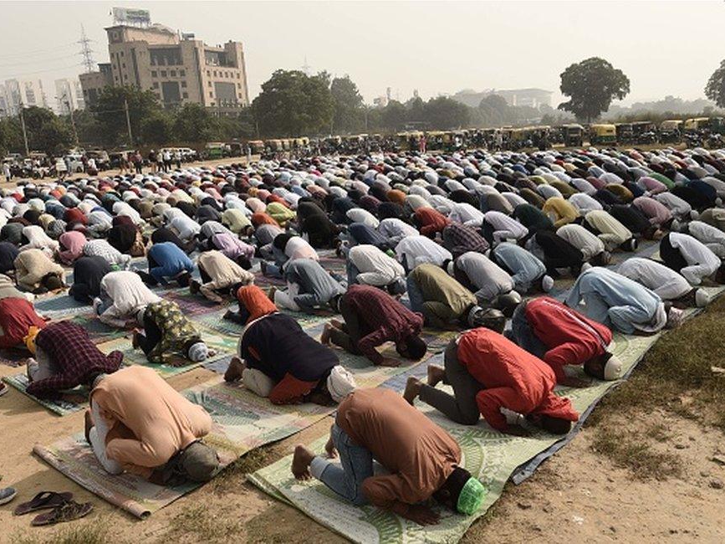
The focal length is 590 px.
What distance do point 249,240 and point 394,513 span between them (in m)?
8.47

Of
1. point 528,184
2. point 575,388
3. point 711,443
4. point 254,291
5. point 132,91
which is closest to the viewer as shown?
point 711,443

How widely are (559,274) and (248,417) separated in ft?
17.2

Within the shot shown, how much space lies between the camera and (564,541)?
10.3 ft

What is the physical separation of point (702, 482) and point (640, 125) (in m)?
33.7

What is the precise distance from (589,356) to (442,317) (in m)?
1.75

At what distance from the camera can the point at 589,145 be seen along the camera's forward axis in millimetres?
33147

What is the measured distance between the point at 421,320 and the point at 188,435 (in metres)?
2.57

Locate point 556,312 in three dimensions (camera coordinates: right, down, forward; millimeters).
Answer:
(1569, 328, 4773)

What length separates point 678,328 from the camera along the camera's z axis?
19.1 ft

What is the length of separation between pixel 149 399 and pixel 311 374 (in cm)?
129

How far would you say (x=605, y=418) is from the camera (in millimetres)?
4307

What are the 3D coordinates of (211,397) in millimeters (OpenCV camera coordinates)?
(-1252, 1035, 4957)

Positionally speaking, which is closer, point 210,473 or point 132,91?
point 210,473

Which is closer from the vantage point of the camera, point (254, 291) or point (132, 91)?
point (254, 291)

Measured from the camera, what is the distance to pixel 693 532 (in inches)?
123

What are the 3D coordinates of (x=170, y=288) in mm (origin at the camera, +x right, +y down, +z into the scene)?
(-2671, 226, 8330)

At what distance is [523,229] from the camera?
9.55 m

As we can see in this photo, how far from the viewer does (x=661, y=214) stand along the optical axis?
1001 cm

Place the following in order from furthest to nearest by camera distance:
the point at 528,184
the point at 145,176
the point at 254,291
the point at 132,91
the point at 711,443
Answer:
the point at 132,91 > the point at 145,176 > the point at 528,184 > the point at 254,291 > the point at 711,443

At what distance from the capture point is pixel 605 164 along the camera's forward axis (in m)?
15.7

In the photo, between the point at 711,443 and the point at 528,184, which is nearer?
the point at 711,443

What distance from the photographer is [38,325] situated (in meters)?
6.09
